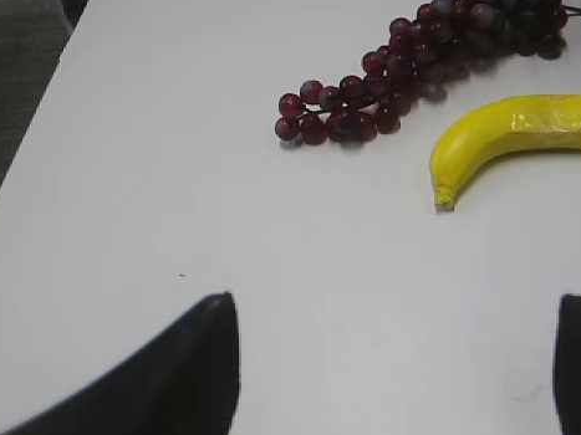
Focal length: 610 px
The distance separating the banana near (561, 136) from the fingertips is 31.4 cm.
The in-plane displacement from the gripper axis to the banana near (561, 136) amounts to 11.6 cm to the right and 5.0 cm down.
